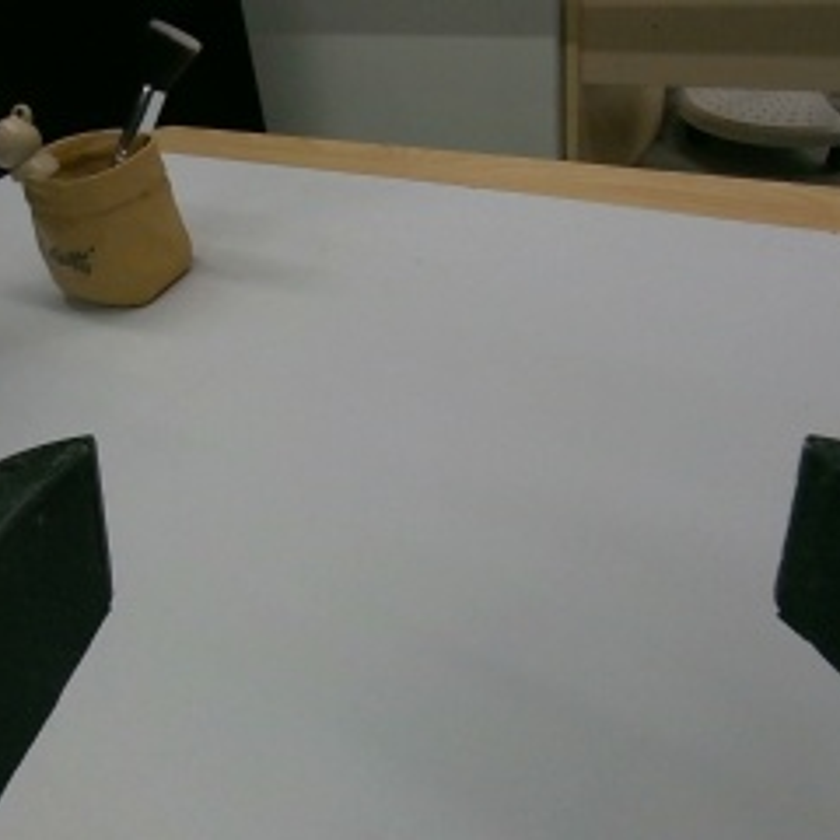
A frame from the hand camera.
**Question:** At what distance from the camera does the tan pouch-shaped brush holder appear? Answer in m.
**Answer:** 0.396

**Question:** Is the tan pouch-shaped brush holder's width under 0.18 m? Return a boolean.
**Answer:** true

